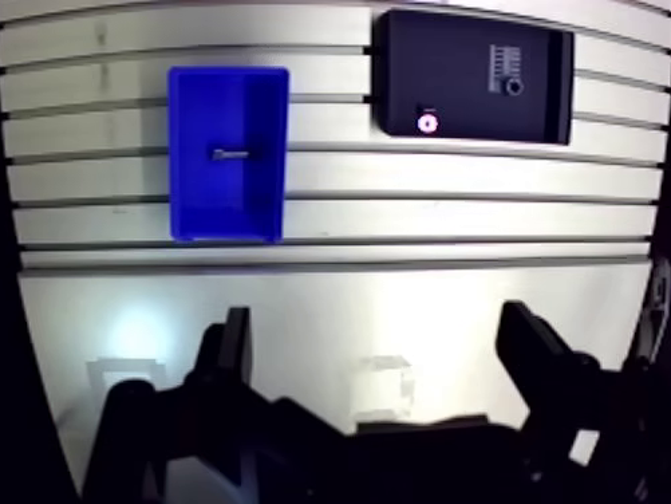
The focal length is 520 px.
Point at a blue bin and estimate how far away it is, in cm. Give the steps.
Pixel: (228, 102)
Endpoints: (169, 154), (285, 154)
Size in the image = 285 - 169 = 116 px
Physical size ≈ 10.1 cm
Distance = focal length × physical size / size in the image = 520 × 10.1 / 116 = 45.3 cm
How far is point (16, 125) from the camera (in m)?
0.48
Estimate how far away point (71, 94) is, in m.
0.47
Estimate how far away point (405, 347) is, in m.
0.58
